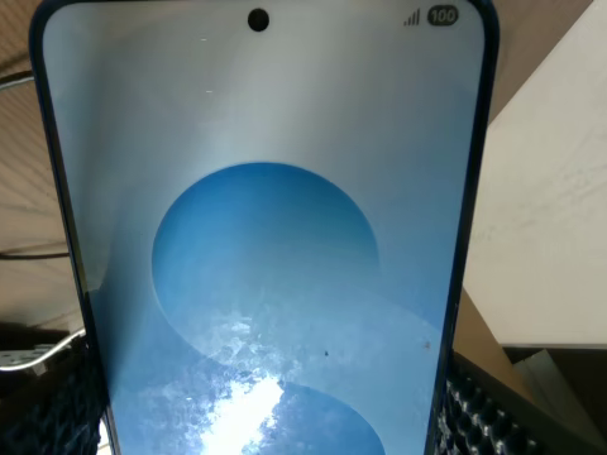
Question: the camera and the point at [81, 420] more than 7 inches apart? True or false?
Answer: False.

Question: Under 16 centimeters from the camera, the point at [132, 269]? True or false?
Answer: True.

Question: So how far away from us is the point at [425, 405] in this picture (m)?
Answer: 0.092 meters.

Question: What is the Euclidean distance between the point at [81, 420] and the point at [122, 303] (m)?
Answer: 0.025 meters.

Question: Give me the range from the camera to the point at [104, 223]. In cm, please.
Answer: 7.6 centimeters.

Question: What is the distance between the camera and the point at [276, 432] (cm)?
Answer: 9.3 centimeters.

